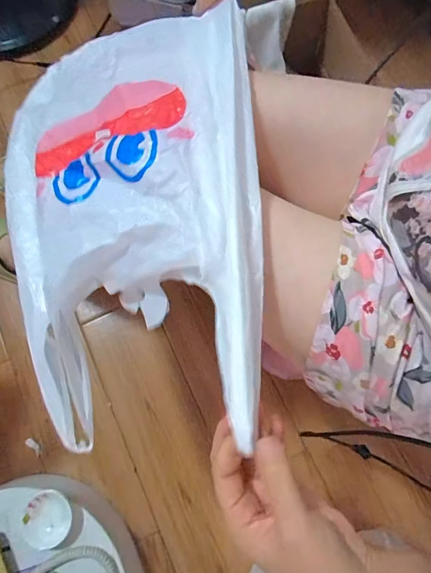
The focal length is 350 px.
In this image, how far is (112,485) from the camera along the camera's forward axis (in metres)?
0.623

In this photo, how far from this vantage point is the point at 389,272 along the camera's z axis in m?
0.290

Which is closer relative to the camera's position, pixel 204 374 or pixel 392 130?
pixel 392 130

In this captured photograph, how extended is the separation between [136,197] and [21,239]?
16.1 centimetres

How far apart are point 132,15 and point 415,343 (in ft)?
3.204

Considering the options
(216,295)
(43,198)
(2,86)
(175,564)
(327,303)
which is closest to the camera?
(216,295)

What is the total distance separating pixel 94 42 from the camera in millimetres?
413

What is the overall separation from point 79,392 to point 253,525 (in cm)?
21.4

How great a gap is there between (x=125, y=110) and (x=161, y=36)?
0.413 feet

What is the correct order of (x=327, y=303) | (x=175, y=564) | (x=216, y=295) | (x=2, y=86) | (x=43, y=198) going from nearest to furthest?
(x=216, y=295) → (x=327, y=303) → (x=43, y=198) → (x=175, y=564) → (x=2, y=86)

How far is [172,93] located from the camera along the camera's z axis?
33.0cm

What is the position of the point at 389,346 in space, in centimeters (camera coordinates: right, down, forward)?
(13.5, 4.6, 27.8)

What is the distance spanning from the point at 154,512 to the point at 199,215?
0.580 metres

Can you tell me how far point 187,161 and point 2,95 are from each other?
85.1 cm

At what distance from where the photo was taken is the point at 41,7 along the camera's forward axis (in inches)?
36.89

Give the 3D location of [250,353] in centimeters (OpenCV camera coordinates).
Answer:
(2.5, 4.9, 25.9)

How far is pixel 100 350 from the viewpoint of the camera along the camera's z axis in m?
0.694

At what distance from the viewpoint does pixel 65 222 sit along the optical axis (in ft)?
1.063

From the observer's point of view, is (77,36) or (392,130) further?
(77,36)

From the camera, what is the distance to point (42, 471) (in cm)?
63.2

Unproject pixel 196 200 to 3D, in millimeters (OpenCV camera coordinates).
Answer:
(-15, -69, 279)

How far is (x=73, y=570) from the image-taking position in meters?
0.526

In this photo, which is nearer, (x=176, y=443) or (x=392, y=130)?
(x=392, y=130)
